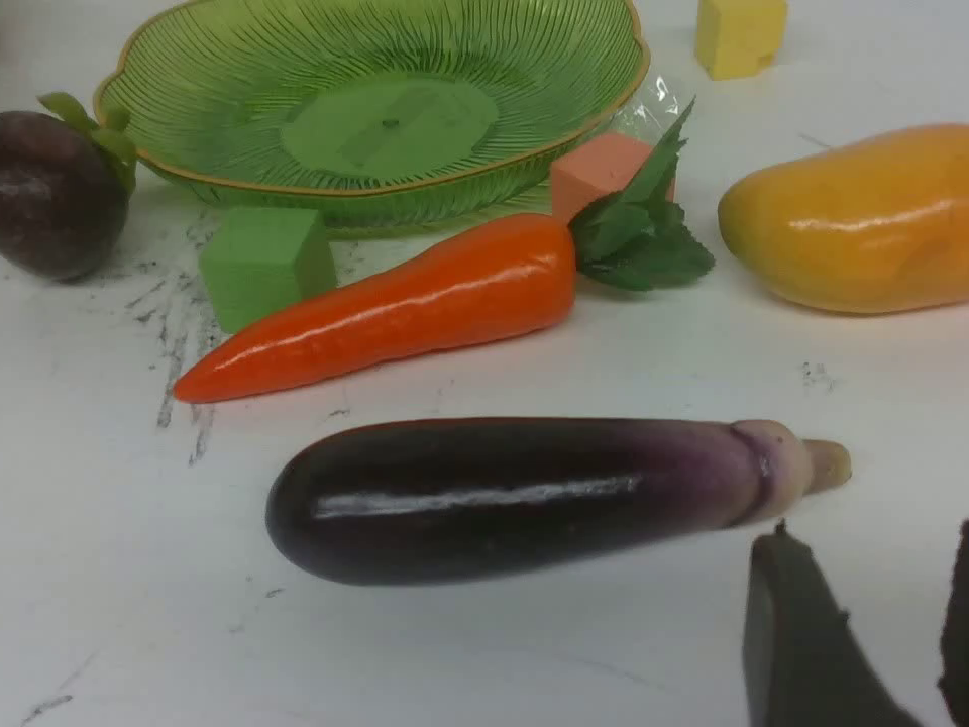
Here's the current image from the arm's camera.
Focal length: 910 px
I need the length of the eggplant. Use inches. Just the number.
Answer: 6.6
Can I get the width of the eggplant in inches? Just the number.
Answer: 1.6
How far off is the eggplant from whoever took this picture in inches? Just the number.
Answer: 9.3
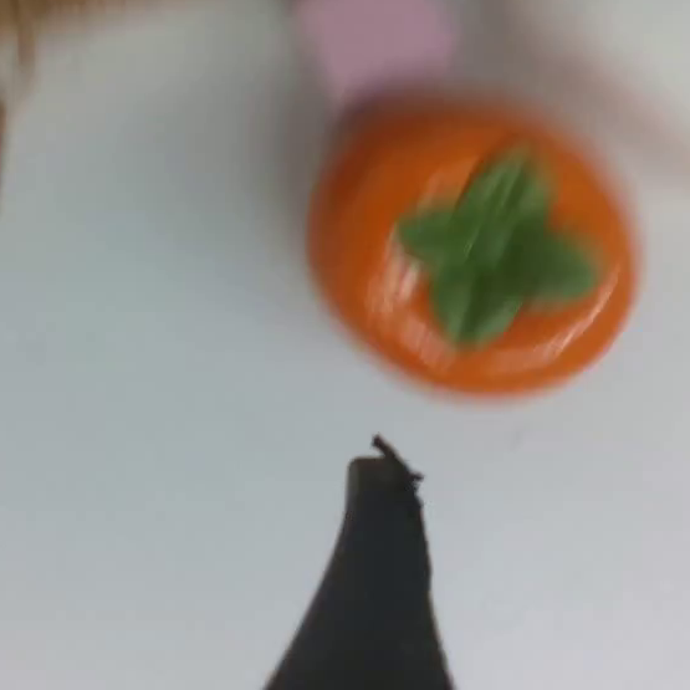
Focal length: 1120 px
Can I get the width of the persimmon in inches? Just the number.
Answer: 3.2
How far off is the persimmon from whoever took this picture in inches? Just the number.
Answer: 10.3
